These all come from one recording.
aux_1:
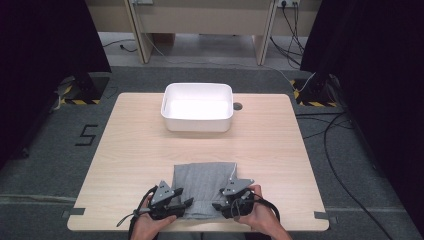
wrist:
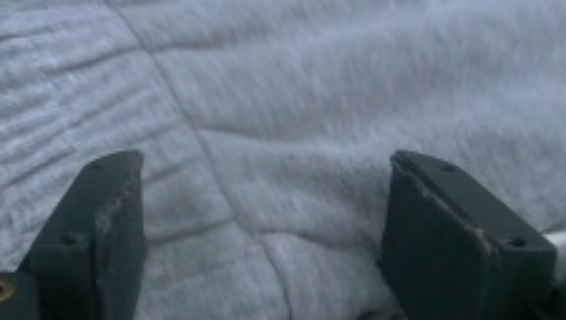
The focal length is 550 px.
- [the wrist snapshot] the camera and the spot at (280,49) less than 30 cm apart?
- Yes
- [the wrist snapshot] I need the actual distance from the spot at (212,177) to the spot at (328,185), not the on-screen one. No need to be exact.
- 2 cm
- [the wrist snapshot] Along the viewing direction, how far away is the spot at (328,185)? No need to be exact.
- 11 cm
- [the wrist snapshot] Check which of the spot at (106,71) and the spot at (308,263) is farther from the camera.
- The spot at (106,71)
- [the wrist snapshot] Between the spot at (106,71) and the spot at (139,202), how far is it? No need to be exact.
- 5 cm
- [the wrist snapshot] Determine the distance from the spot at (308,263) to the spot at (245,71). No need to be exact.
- 5 cm
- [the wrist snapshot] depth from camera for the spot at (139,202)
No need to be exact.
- 9 cm
